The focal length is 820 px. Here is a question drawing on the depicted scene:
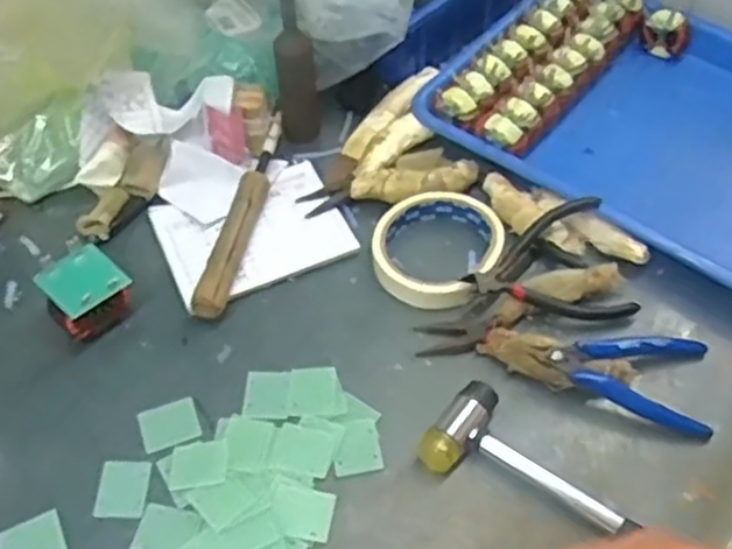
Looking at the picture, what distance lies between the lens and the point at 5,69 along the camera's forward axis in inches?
22.23

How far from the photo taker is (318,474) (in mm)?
498

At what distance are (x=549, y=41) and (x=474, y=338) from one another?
28.7 cm

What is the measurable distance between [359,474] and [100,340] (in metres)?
0.21

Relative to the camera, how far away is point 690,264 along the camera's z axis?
1.851 ft

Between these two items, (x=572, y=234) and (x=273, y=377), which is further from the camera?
(x=572, y=234)

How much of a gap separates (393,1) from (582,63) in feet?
0.57

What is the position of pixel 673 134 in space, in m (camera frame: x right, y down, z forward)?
(0.251, -0.114, 0.671)

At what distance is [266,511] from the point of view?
1.579 feet

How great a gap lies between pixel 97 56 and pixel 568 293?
1.294 feet

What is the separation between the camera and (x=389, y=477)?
49.9cm

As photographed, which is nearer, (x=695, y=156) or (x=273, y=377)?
(x=273, y=377)

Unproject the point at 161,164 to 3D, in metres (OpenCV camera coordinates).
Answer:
(-0.158, -0.085, 0.639)

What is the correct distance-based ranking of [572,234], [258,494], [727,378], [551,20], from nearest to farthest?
[258,494]
[727,378]
[572,234]
[551,20]

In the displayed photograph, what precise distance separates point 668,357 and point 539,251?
118 mm

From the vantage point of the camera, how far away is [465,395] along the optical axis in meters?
0.51

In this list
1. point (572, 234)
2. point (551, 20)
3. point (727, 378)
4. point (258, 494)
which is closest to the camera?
point (258, 494)

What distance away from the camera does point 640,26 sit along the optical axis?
28.18 inches

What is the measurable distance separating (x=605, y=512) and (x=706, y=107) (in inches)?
15.32

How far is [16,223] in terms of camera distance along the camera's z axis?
63.3 centimetres

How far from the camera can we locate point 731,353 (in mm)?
550

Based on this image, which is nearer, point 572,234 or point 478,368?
point 478,368

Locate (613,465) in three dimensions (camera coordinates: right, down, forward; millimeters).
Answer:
(153, 118, 503)
